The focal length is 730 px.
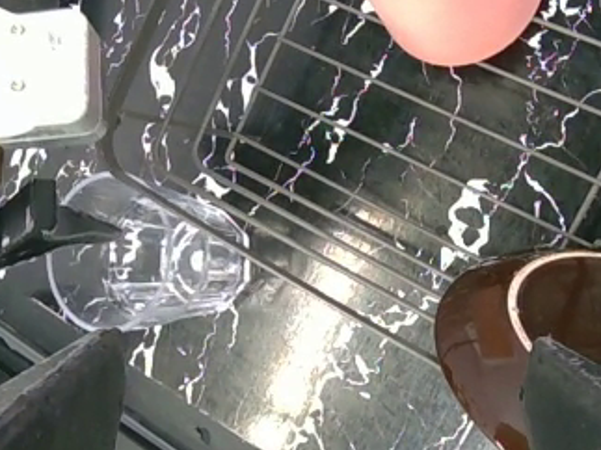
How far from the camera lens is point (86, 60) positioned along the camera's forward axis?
0.252m

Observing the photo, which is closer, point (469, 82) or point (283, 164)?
point (469, 82)

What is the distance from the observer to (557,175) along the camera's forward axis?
1.246 ft

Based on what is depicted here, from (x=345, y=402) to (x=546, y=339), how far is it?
29.3 centimetres

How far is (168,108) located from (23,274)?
0.529 feet

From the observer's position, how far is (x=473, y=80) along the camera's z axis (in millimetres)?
399

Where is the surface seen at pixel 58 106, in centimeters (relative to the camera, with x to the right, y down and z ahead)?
(-8.1, -4.0, 24.9)

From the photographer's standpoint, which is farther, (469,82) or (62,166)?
(62,166)

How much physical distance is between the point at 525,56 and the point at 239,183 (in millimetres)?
182

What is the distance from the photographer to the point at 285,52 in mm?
444

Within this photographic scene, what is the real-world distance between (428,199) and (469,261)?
0.135ft

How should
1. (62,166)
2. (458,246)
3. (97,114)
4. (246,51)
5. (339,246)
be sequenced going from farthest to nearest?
1. (62,166)
2. (246,51)
3. (339,246)
4. (458,246)
5. (97,114)

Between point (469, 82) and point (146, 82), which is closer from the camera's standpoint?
point (469, 82)

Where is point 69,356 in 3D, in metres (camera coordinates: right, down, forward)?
(-0.041, 0.023, 0.130)

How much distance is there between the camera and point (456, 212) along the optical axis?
399 millimetres

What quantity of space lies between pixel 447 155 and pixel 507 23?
0.080 m

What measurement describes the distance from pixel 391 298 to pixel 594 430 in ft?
1.001

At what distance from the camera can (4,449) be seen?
9.6cm

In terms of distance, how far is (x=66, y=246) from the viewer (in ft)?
1.214

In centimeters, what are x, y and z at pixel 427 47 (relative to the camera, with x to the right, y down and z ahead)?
(6.3, -8.8, 36.4)

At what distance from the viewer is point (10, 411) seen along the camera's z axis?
10.2 centimetres

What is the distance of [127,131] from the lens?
1.594 ft

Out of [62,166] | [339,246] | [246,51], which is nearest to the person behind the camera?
[339,246]
